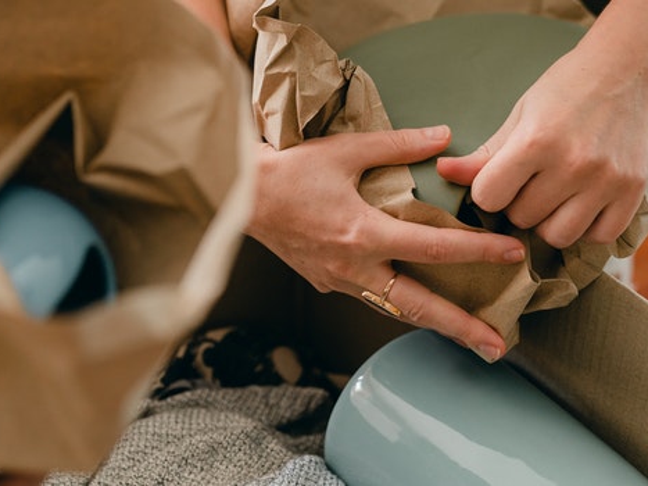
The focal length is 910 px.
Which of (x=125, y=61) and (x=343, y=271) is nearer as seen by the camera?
(x=125, y=61)

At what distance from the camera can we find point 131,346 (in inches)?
9.9

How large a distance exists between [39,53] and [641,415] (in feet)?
1.51

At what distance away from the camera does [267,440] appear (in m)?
0.70

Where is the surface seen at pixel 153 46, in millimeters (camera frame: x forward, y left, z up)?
(355, 67, 77)

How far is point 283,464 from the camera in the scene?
0.68 meters

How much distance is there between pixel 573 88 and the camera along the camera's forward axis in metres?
0.56

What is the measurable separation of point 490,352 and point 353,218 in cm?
12

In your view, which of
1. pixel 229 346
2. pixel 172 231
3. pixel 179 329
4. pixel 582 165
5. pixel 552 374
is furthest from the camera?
pixel 229 346

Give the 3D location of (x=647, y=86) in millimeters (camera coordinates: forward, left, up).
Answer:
(580, -203, 98)

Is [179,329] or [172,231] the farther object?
[172,231]

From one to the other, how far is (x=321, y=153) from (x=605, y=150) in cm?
17

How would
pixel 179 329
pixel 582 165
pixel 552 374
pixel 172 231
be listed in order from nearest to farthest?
pixel 179 329, pixel 172 231, pixel 582 165, pixel 552 374

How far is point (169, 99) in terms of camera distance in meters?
0.35

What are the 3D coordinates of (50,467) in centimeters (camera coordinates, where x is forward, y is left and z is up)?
(28, 8, -7)

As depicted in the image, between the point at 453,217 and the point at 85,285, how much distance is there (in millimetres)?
278

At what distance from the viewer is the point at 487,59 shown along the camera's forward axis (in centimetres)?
62

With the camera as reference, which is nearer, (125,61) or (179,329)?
(179,329)

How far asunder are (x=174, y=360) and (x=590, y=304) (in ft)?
1.20

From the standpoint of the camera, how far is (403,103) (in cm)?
62

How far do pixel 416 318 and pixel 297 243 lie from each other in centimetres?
10

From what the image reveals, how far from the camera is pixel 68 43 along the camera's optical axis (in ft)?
1.19

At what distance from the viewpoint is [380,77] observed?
62 centimetres
